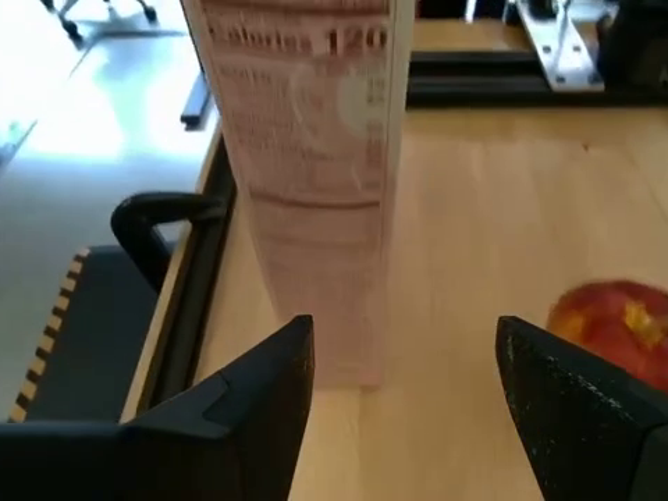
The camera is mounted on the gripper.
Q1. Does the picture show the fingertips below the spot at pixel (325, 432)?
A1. no

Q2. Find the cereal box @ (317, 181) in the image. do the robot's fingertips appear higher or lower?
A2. lower

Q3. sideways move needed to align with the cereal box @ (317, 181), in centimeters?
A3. 2.3 cm to the left

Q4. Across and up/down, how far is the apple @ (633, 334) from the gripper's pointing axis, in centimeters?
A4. 10.9 cm to the right and 4.5 cm down

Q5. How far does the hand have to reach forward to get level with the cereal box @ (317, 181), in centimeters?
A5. 3.0 cm

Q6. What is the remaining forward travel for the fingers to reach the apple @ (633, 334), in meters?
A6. 0.078 m

